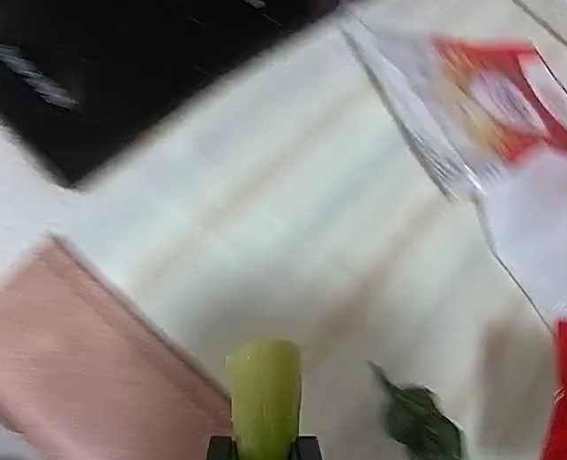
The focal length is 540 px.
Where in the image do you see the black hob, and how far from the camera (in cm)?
(97, 3), 35.9 cm

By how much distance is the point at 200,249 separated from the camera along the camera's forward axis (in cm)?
29.6

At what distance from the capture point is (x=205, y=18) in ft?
1.23

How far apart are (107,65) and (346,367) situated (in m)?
0.24

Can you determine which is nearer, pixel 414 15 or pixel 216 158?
pixel 216 158

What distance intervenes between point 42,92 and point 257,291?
0.610ft

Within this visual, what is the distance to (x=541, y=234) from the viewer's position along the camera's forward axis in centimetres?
37.1

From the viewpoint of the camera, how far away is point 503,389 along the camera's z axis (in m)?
0.31

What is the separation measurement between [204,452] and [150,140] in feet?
0.60

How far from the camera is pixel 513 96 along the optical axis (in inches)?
17.01

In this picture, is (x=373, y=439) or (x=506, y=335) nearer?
(x=373, y=439)

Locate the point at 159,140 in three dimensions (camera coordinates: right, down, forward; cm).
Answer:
(-7.5, -5.6, 32.1)

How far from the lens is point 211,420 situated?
257 mm

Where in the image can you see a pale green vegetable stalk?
(266, 390)

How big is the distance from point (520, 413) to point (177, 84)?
304 mm

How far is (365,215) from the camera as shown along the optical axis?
1.098 feet

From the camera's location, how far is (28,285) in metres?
0.26

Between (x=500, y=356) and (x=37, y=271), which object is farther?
(x=500, y=356)

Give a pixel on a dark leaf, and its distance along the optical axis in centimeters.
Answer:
[432,452], 27.1 centimeters

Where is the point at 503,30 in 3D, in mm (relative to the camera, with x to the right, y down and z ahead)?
(217, -203, 480)

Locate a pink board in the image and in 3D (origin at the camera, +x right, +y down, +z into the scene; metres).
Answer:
[79,382], at (-0.102, 0.074, 0.248)
